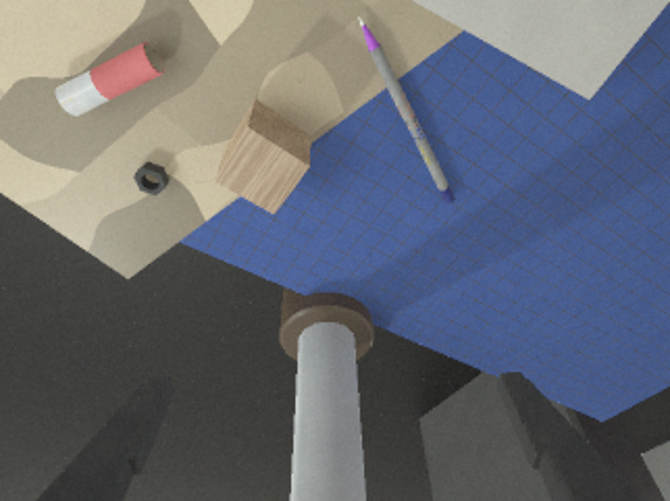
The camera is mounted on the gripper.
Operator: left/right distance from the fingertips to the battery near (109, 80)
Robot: 0.132m left, more or less.
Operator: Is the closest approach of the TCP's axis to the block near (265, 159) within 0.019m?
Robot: Nope
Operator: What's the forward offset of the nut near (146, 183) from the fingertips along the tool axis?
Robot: Estimated 0.224m.
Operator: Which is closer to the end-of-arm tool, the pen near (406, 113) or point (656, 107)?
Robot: It's the pen near (406, 113) that's closer.
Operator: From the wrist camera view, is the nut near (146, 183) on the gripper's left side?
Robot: Yep
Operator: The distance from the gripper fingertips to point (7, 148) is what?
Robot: About 0.316m from point (7, 148).
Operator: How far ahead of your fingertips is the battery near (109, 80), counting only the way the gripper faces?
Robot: The battery near (109, 80): 0.196m.
